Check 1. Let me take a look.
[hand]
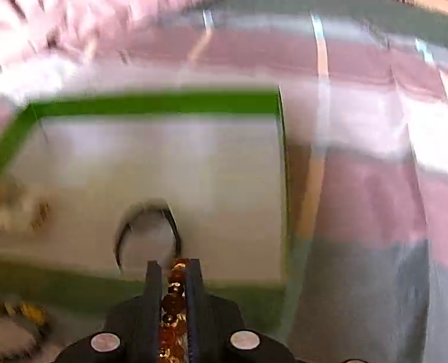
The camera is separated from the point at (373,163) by 35.6 cm.
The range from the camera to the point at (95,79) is 52.4 cm.
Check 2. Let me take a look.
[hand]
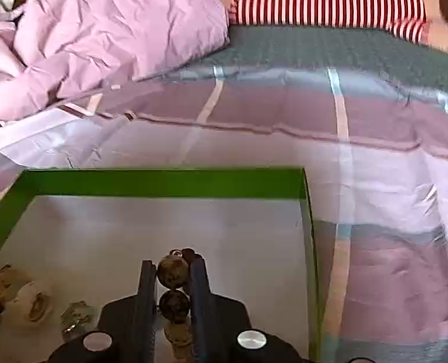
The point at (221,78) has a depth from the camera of 63.1 cm.
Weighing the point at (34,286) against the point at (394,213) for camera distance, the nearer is the point at (34,286).
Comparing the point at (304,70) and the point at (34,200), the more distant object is the point at (304,70).
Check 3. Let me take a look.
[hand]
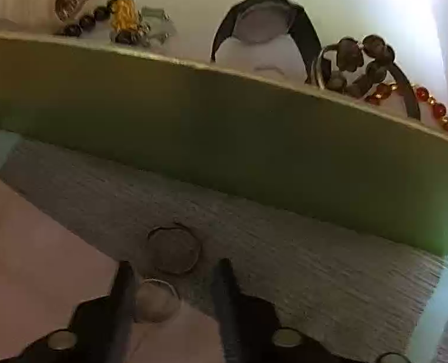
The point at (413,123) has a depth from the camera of 7.6 cm.
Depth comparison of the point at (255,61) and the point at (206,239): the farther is the point at (255,61).
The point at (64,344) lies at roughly 7.3 cm from the camera.
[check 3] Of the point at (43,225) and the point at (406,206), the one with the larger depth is the point at (43,225).
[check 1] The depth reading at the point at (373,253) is 28.3 cm.
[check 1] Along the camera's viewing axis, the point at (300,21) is 62.5 cm out.
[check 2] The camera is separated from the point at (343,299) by 28.0 cm.
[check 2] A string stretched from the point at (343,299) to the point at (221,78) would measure 46.1 cm.
